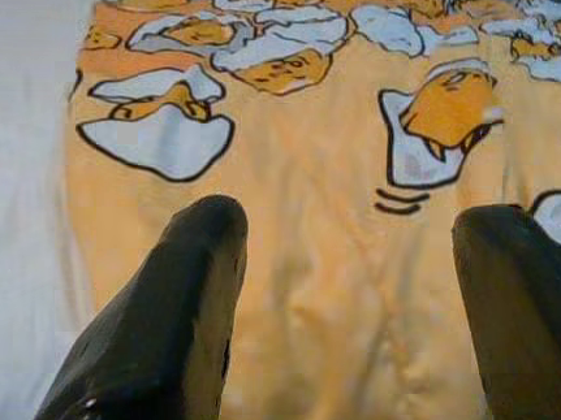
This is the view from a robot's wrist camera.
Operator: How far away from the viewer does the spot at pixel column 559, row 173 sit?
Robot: About 442 mm from the camera.
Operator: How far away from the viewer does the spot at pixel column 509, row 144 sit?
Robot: About 453 mm from the camera.
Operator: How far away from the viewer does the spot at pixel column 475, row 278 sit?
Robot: About 95 mm from the camera.
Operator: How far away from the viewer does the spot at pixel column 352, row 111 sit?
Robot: About 511 mm from the camera.
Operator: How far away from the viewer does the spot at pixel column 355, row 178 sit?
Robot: About 422 mm from the camera.
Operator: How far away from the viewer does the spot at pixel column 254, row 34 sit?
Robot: About 743 mm from the camera.
